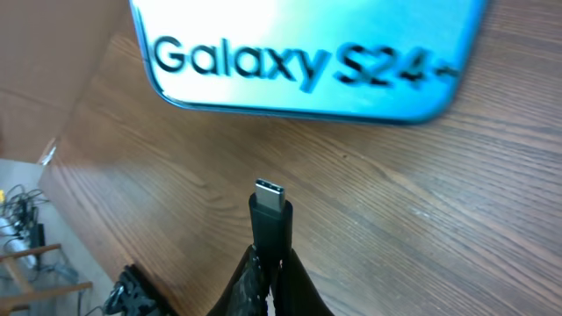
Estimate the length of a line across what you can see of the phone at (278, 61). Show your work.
Real size ≈ 7.5 cm
Endpoints: (145, 61), (465, 61)
Apparent size = 465 − 145 = 320 px
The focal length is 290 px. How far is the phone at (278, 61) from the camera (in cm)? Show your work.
Distance from the camera = focal length × real size ÷ apparent size = 290 × 7.5 ÷ 320 = 6.8 cm
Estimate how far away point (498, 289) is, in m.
0.303
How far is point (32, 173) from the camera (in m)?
2.369
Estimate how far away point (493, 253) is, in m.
0.310
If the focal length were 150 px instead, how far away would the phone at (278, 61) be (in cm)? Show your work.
Distance from the camera = focal length × real size ÷ apparent size = 150 × 7.5 ÷ 320 = 3.5 cm
